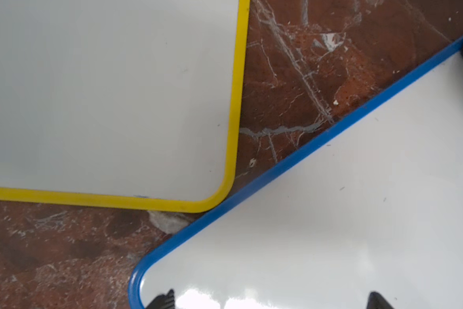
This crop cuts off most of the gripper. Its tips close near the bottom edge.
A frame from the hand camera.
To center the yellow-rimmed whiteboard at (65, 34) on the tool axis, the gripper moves 3.8 in left and 3.1 in up.
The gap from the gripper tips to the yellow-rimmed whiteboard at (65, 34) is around 5.9 in.
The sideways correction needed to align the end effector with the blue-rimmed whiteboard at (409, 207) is 3.5 in right.
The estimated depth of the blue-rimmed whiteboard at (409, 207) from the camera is 6.4 in.
